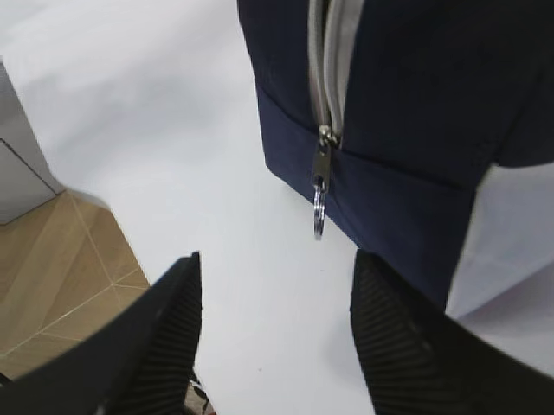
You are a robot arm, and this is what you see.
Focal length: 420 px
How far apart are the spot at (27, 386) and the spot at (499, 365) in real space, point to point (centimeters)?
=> Roughly 7.2 cm.
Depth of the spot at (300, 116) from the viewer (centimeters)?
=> Roughly 18.2 cm.
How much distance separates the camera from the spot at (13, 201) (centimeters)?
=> Roughly 136.5 cm.
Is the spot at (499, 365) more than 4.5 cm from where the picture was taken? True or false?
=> True.
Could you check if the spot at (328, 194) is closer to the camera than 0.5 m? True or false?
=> True.
